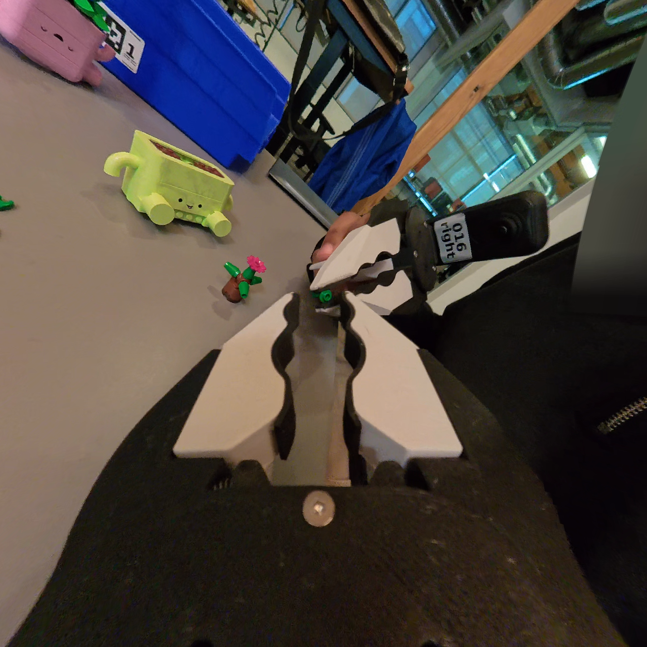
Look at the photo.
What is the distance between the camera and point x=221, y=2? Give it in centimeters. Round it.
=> 322
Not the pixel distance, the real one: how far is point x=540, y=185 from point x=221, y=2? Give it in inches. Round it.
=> 185
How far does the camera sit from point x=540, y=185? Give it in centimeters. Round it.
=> 384
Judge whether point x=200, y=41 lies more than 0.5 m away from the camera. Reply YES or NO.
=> NO
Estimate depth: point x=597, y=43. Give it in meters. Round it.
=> 2.51
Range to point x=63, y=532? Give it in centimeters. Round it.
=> 9
